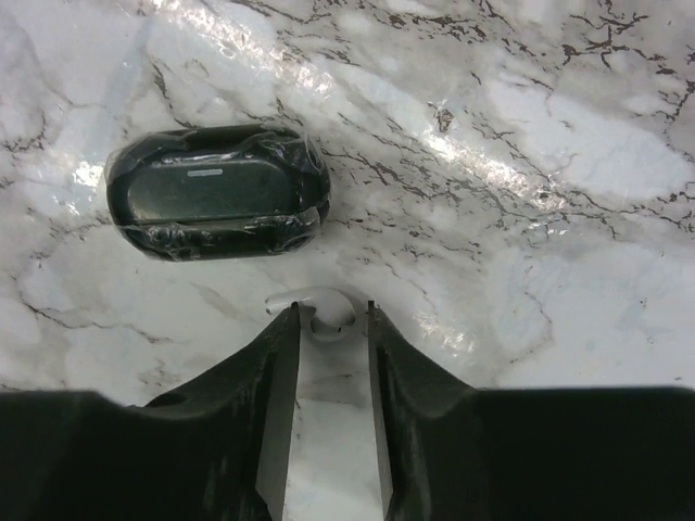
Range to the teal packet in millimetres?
I can't answer that: there isn't a teal packet in the photo.
The spot at pixel (x=266, y=449) is how far from the spot at pixel (x=151, y=367) in millimetres?
It's about 95 millimetres.
Compute the norm of the vector from the white earbud at (x=328, y=315) to the spot at pixel (x=482, y=216). In millimetres, please.
About 64 millimetres, straight-line.
Please report the distance between the lens and the spot at pixel (x=569, y=329). In millimetres, please.
157 millimetres or so.
